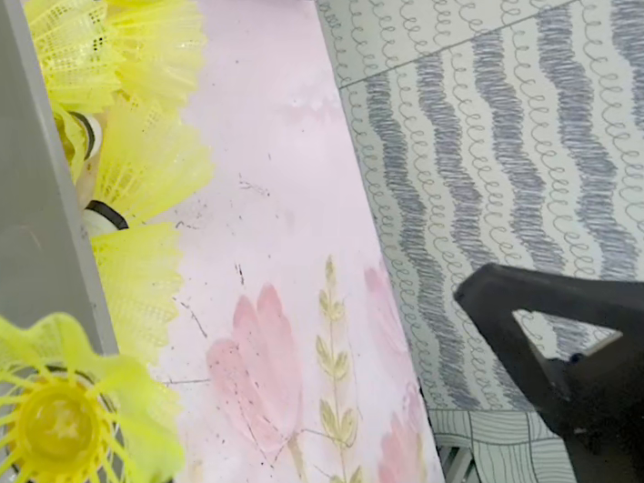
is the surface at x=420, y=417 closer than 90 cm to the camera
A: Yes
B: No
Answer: A
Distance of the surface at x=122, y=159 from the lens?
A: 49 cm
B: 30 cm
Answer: B
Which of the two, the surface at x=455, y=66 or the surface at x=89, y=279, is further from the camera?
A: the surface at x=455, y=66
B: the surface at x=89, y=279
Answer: A
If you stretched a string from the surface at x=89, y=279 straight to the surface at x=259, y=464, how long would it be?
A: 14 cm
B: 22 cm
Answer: B
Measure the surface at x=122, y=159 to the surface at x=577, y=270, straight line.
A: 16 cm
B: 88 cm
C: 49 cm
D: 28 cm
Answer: C
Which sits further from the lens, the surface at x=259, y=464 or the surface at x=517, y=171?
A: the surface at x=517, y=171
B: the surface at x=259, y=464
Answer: A
